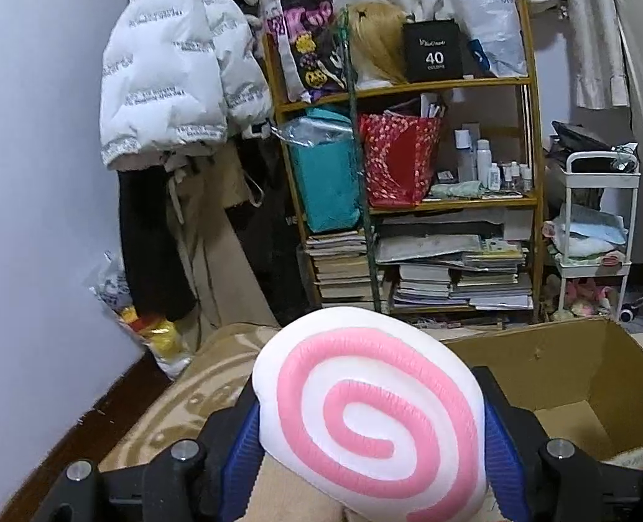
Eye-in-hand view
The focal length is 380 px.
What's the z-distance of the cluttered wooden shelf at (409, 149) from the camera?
942 millimeters

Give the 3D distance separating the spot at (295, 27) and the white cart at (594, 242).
916 millimeters

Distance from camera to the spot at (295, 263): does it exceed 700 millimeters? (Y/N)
Y

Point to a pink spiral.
(370, 417)

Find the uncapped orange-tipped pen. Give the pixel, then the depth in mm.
Not in the image

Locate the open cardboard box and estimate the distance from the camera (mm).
(626, 366), 241 millimeters

